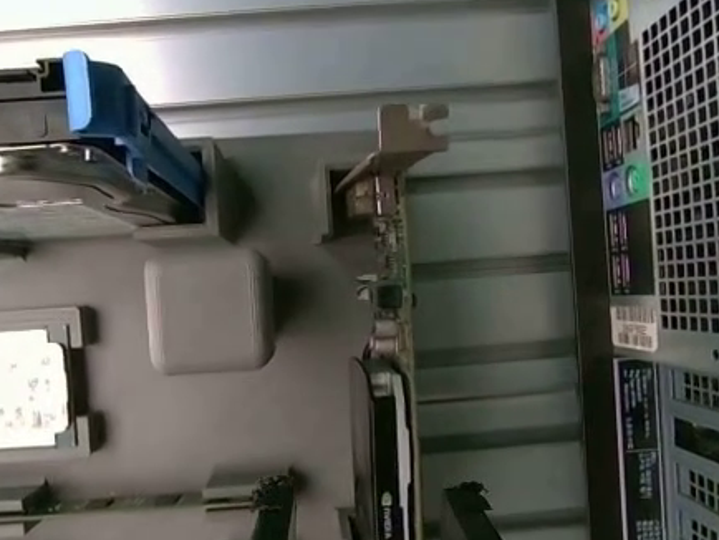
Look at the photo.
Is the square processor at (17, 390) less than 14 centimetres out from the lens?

Nope.

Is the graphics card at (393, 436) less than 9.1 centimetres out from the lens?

Nope.

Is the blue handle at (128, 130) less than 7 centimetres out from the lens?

Nope.

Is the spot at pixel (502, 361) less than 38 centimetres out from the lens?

Yep.

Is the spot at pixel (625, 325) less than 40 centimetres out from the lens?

Yep.

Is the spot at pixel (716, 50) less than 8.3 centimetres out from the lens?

Nope.

